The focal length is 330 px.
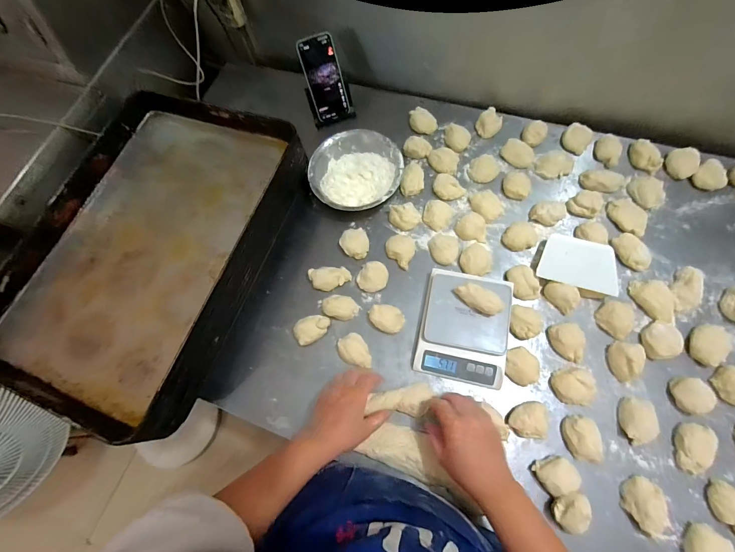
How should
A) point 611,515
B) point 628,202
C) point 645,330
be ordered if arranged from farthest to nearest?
point 628,202
point 645,330
point 611,515

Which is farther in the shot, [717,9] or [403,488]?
[717,9]

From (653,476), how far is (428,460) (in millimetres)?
334

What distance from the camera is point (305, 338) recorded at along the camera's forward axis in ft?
1.99

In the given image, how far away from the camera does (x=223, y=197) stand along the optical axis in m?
0.65

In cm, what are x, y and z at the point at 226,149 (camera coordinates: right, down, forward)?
(-29.0, -26.1, 68.4)

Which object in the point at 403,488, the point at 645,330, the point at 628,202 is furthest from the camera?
the point at 628,202

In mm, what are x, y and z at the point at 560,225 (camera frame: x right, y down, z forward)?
(380, -99, 654)

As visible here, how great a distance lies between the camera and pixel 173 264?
622mm

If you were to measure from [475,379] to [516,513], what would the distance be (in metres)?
0.21

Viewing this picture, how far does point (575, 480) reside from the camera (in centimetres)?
48.2

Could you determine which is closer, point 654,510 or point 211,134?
point 654,510

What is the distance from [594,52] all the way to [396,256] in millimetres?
553

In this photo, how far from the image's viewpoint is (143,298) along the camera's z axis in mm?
603

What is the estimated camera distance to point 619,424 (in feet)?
1.70

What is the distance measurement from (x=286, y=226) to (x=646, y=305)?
0.68 m

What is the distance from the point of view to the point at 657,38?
58.6cm

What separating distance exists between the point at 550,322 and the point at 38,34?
104.3 cm

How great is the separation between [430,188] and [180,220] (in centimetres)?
51.1

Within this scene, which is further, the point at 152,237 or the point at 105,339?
the point at 152,237

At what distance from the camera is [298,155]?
2.159ft

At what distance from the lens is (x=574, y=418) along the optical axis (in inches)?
20.32

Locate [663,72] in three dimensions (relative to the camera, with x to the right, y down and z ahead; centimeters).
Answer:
(55.1, -38.0, 61.8)
